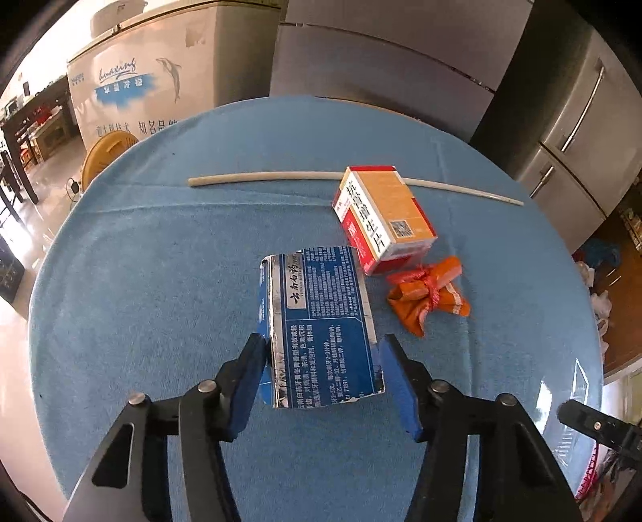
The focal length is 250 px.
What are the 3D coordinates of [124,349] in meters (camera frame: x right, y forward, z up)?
(-0.130, 0.120, -0.050)

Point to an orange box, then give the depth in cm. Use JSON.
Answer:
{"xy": [385, 217], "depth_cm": 16.4}

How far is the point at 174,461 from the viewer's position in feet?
0.304

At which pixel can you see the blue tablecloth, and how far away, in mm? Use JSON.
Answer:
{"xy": [161, 261], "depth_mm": 159}

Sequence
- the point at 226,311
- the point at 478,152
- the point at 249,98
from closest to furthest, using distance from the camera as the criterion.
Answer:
the point at 226,311, the point at 478,152, the point at 249,98

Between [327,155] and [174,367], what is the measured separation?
0.861ft

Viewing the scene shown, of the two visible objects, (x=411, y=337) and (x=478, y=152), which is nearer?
(x=411, y=337)

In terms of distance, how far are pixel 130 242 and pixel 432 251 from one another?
27.0cm

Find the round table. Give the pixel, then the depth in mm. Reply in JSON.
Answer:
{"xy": [161, 281], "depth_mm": 151}

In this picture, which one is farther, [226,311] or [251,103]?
[251,103]

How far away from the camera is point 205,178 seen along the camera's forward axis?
0.688 feet

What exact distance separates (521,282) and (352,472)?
0.275 m

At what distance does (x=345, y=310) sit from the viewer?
0.125 m

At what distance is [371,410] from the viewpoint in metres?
0.133

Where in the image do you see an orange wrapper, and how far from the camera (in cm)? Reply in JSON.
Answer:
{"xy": [429, 293], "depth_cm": 16.7}

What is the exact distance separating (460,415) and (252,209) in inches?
7.92

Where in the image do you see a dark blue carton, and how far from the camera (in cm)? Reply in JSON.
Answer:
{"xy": [321, 321], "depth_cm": 12.1}

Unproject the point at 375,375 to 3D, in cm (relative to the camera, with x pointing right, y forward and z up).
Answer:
(2.7, 11.0, -4.9)

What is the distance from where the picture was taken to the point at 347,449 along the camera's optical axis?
0.386 ft

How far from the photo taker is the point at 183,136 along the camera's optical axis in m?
0.257

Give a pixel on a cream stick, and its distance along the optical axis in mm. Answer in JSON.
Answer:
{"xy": [281, 177], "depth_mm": 230}

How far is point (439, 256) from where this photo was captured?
0.695 feet

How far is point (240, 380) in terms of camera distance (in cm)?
7.8
